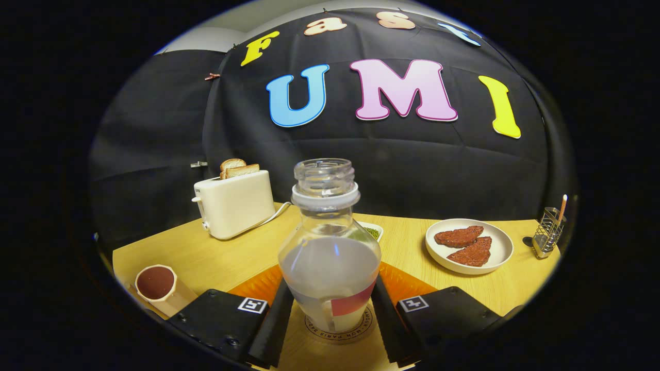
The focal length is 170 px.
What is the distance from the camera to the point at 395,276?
0.104 m

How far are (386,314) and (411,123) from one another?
0.545 metres

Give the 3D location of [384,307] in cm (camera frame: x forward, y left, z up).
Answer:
(7.1, -2.9, -7.6)

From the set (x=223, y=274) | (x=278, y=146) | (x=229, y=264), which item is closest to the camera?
(x=223, y=274)

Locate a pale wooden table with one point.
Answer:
[206,257]

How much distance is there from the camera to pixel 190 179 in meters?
0.796

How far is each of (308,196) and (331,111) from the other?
0.562 metres

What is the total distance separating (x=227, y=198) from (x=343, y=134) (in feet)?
1.393

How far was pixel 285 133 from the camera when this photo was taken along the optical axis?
0.627m

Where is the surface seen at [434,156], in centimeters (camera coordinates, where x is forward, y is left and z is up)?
(44.9, -31.4, 12.7)

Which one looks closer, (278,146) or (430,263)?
(430,263)

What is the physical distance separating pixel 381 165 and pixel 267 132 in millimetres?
510

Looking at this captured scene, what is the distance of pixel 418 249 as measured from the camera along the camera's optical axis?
0.275 meters

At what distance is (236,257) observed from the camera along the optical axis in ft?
0.941

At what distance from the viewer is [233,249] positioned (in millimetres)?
321

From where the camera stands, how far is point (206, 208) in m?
0.323

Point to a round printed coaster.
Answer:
[337,337]

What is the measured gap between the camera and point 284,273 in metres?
0.087

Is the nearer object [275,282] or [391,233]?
[275,282]
